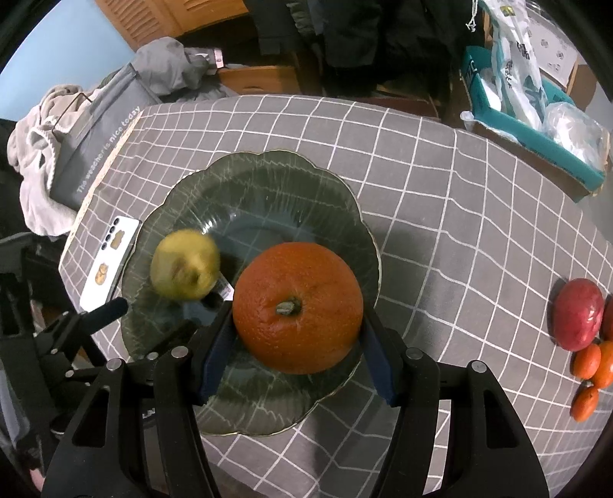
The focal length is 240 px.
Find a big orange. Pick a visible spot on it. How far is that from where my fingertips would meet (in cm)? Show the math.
Where the fingertips would meet: at (298, 313), depth: about 12.9 cm
Big orange: at (299, 307), depth: about 8.4 cm
Forward = object depth - fingertip depth = 8.4 - 12.9 = -4.5 cm
Right of the fingertips: about 0.0 cm
Down from the fingertips: about -1.5 cm
Distance = sqrt(forward^2 + right^2 + down^2) = sqrt((-4.5)^2 + 0.0^2 + (-1.5)^2) = 4.7 cm
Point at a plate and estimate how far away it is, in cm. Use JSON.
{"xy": [254, 203], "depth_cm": 22.3}
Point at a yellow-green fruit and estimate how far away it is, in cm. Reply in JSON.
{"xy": [184, 272], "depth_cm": 17.3}
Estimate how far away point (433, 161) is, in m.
0.186
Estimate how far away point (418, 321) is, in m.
0.145
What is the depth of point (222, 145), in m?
0.280
